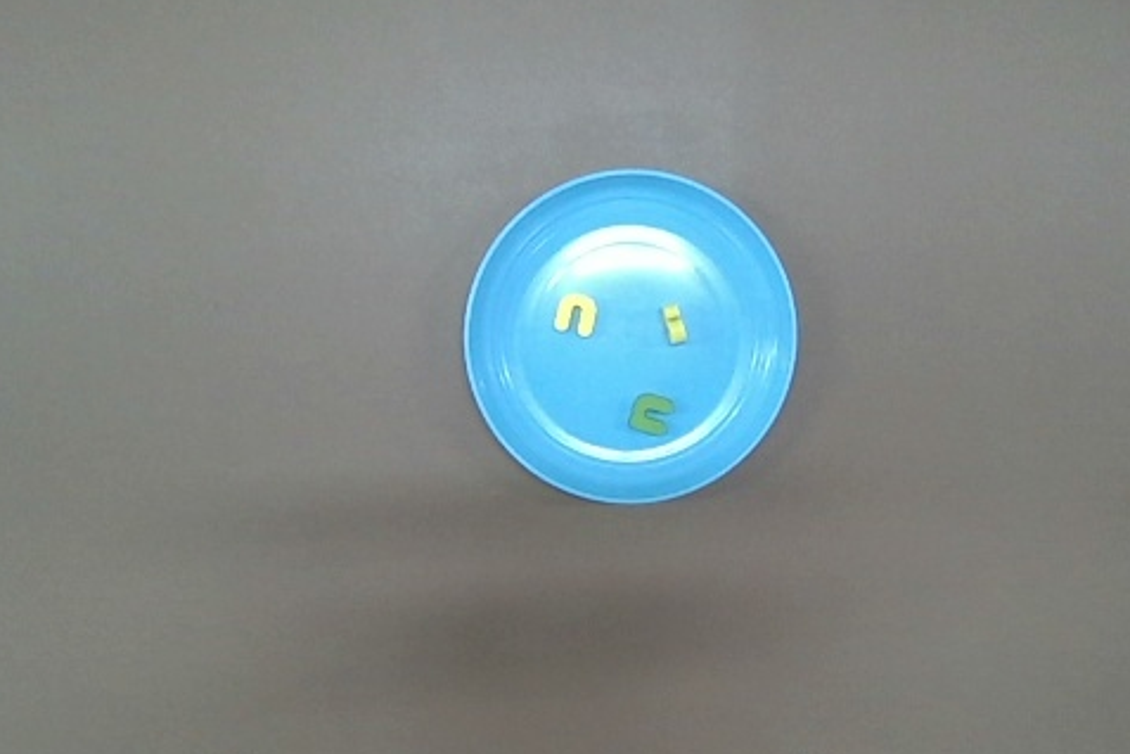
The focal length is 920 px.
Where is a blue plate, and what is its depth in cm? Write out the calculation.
Pixel: (631, 318)
Endpoints: (630, 171), (630, 501)
Span in the image = 501 - 171 = 330 px
Physical span ≈ 19.7 cm
Depth = focal length · physical span / span in the image = 920 · 19.7 / 330 = 54.9 cm
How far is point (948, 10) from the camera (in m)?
0.546
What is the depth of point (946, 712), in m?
0.613
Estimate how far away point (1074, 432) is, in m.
0.588
